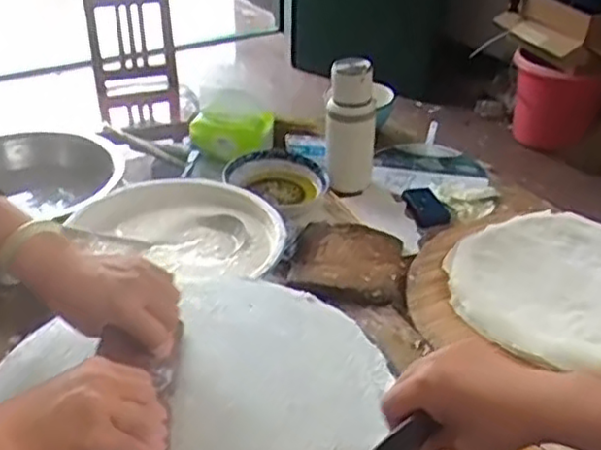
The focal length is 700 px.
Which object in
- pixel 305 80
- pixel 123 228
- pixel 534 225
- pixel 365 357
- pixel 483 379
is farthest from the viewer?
pixel 305 80

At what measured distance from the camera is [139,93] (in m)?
2.146

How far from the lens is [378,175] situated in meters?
1.270

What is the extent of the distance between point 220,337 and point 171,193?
14.43 inches

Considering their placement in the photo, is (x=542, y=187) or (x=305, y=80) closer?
(x=542, y=187)

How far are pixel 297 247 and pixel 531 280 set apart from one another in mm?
339

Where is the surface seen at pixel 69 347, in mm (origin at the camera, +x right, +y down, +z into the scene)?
(-218, 116, 668)

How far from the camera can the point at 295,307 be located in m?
0.722

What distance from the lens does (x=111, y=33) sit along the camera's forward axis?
2056 millimetres

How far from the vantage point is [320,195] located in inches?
46.77

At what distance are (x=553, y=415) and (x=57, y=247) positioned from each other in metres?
0.411

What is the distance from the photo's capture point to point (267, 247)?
94.6 centimetres

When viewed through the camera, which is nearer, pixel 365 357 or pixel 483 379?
pixel 483 379

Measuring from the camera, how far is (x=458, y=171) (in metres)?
1.307

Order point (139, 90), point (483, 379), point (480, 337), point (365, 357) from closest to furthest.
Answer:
point (483, 379), point (365, 357), point (480, 337), point (139, 90)

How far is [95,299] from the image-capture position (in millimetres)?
594

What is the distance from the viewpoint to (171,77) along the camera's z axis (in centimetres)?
210.4

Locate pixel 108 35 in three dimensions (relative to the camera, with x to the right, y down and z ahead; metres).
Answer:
(-0.558, -0.551, 2.047)

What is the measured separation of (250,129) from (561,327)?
0.608 metres

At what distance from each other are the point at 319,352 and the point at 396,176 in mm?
676

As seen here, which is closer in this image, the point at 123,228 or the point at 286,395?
the point at 286,395

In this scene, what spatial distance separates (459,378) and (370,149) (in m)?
0.806

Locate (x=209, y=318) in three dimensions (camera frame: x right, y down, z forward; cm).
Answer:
(-9.1, 9.3, 70.3)
